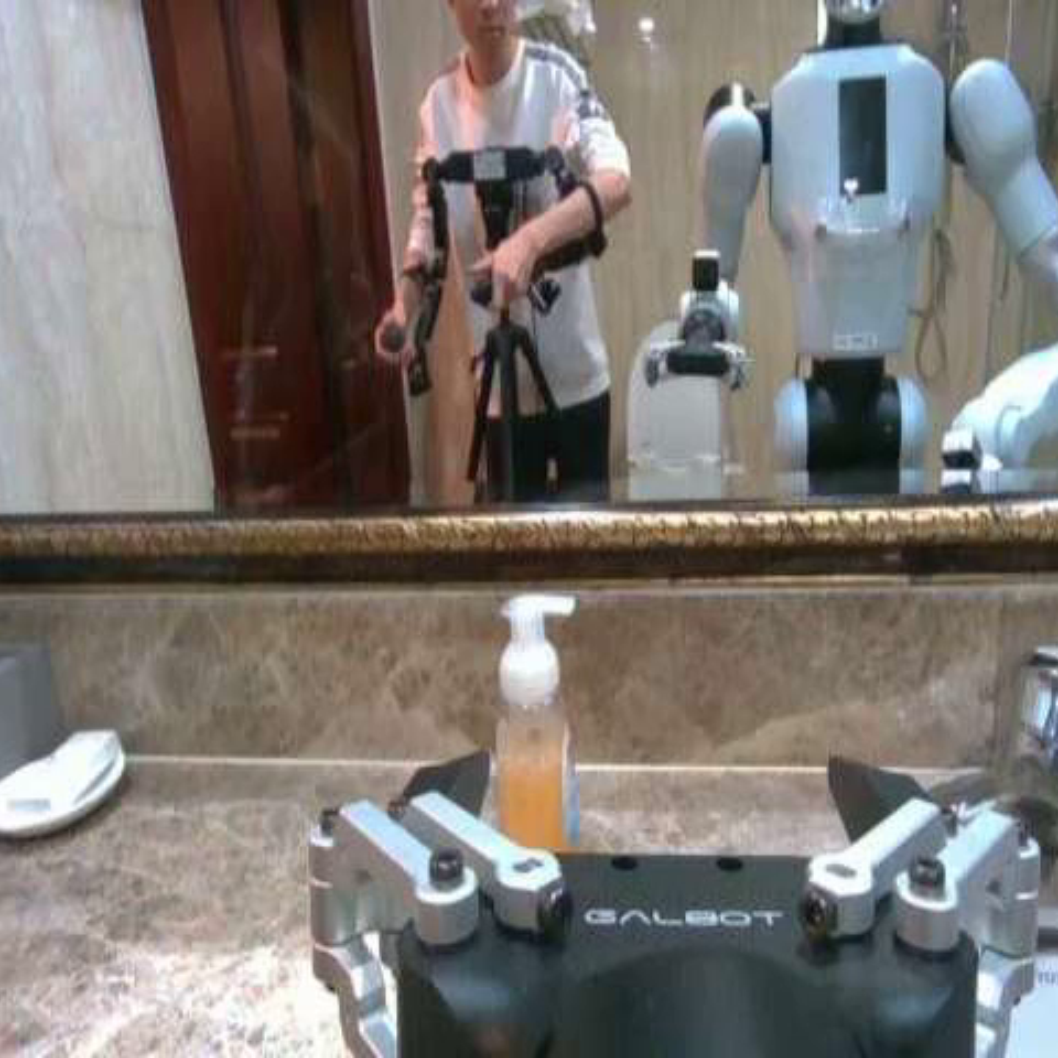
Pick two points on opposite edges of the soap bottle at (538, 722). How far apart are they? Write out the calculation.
Actual size ≈ 4.8 cm
Opposite edges: (499, 722), (567, 722)
Size in the image = 567 − 499 = 68 px
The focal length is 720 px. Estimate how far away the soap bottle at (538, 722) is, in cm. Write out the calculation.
Depth = focal length × actual size / size in the image = 720 × 4.8 / 68 = 50.8 cm
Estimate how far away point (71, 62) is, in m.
1.03
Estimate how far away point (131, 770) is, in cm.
64.7
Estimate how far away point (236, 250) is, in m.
1.89
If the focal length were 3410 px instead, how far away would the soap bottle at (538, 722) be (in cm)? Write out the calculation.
Depth = focal length × actual size / size in the image = 3410 × 4.8 / 68 = 240.7 cm
